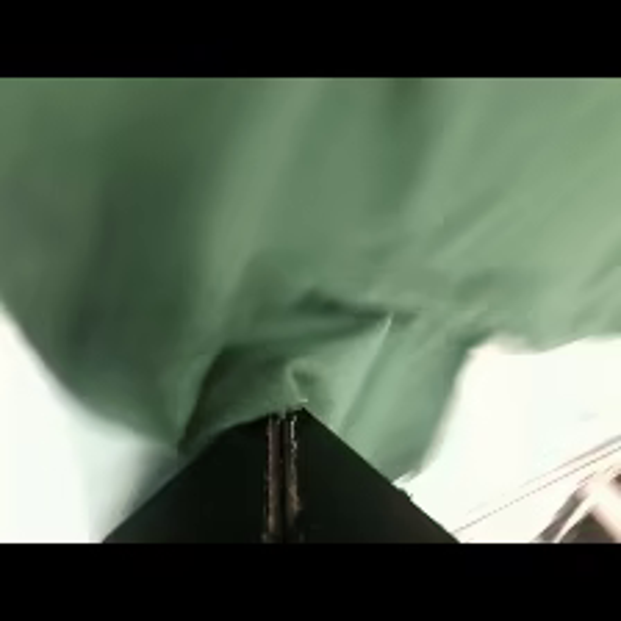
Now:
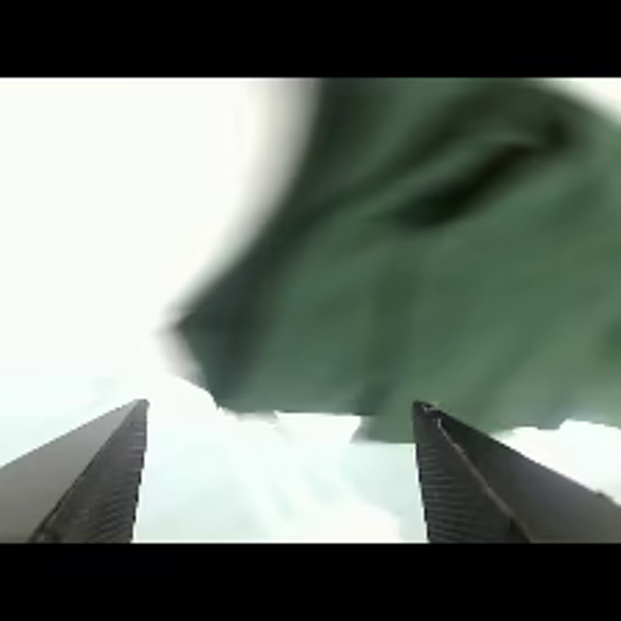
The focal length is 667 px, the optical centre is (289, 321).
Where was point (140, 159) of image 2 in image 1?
out of view
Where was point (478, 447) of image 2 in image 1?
on the gripper
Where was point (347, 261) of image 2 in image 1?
out of view
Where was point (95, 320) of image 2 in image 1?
out of view
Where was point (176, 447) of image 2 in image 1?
out of view
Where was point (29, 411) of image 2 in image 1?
out of view
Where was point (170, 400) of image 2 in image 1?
out of view
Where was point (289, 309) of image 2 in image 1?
out of view
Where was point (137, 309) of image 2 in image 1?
out of view
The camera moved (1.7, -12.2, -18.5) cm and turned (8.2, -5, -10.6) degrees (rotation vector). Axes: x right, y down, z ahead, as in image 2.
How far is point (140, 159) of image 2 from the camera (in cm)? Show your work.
Match in image 1: out of view, so can't triangulate
Estimated depth ≈ 21.7 cm
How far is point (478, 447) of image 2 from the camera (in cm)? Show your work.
Match in image 1: it moves with the camera, so can't triangulate
Estimated depth ≈ 9.2 cm
